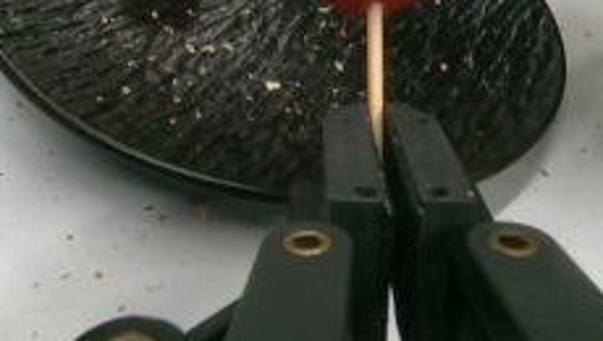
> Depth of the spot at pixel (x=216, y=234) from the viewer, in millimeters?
155
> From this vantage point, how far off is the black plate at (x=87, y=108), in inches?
5.7
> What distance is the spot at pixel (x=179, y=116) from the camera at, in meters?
0.158
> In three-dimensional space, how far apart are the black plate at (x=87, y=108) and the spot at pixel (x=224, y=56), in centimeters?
5.4
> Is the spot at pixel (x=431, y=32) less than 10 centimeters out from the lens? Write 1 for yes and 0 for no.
0
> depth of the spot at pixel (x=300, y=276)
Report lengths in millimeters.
67
